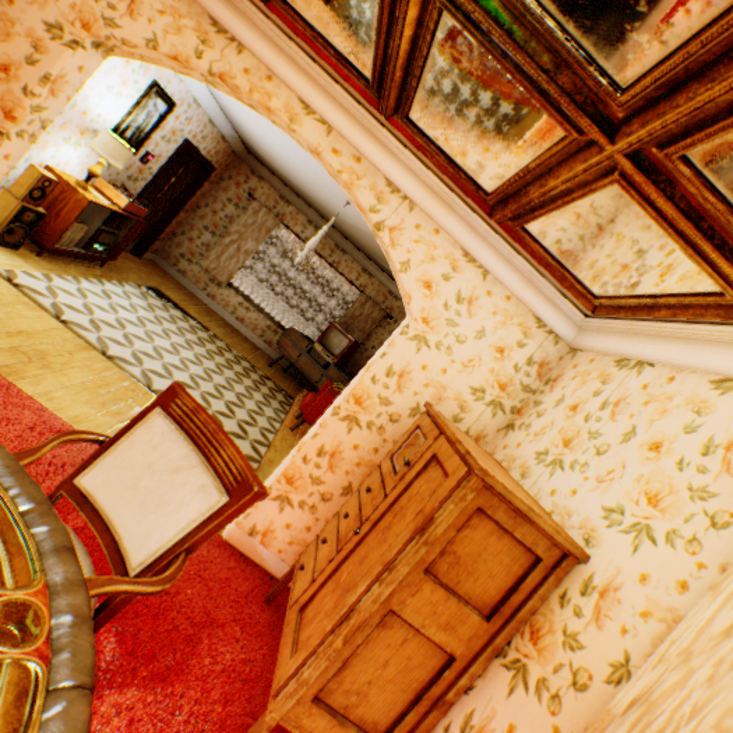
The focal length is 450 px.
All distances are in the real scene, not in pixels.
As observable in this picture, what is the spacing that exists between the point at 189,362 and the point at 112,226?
245 cm

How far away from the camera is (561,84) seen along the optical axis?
5.01 ft

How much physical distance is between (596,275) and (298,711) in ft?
9.18

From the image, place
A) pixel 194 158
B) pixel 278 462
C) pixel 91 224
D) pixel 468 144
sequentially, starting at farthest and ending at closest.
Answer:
pixel 194 158
pixel 91 224
pixel 278 462
pixel 468 144

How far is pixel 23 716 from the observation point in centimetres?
82

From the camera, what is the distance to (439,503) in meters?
2.07

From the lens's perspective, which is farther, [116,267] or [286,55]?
[116,267]

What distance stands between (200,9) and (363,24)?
1653mm

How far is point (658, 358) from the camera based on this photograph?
2.50 meters

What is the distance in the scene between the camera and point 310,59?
3.10 metres

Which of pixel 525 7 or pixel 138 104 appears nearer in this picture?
pixel 525 7

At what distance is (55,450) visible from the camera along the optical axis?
10.4 feet

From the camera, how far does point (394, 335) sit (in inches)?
140

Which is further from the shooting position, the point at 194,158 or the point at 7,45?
the point at 194,158

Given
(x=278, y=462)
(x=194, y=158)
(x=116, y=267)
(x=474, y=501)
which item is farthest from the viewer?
(x=194, y=158)

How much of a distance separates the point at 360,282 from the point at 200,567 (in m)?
7.92

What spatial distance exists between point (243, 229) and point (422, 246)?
299 inches

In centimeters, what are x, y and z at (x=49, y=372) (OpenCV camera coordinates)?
(-264, 4, 388)

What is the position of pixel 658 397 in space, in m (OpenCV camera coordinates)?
(1.59, 0.16, 2.36)

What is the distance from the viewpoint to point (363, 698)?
2.18m

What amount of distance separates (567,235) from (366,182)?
1.54m

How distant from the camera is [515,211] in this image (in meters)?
2.60

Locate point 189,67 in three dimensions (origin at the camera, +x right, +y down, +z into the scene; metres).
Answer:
(-1.28, -2.17, 3.21)
